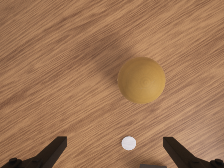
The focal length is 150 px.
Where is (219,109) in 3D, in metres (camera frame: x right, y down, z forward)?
(0.176, 0.042, 0.246)

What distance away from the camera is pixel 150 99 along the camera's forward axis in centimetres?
19.0

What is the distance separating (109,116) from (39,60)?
144 millimetres

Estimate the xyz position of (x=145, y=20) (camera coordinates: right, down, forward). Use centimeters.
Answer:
(5.2, -9.8, 23.2)

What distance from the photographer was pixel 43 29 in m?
0.23

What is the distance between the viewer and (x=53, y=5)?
0.757ft

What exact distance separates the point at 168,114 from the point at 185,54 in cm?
10.0

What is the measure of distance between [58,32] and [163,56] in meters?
0.17

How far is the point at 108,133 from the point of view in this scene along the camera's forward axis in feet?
0.82

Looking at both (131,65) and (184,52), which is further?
(184,52)

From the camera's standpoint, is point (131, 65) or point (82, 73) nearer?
point (131, 65)

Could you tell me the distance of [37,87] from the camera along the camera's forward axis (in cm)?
24.3

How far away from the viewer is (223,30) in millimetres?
234

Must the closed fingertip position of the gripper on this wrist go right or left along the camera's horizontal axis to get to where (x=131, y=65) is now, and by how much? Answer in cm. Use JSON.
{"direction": "right", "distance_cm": 2.2}

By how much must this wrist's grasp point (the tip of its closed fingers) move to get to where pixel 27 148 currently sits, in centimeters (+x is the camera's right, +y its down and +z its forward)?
(-14.6, 5.2, 10.8)

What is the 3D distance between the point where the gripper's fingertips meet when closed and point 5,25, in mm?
241

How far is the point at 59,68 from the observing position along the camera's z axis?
0.787ft

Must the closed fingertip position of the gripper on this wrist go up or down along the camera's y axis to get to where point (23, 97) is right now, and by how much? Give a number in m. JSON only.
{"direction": "up", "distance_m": 0.034}

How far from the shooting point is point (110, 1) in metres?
0.23

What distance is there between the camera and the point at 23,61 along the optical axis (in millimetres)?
239

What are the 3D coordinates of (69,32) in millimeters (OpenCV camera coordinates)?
(-67, -81, 234)

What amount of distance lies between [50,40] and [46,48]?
0.01m

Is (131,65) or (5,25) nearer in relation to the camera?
(131,65)

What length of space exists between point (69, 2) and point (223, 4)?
0.24m

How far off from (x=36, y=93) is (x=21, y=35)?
3.72 inches
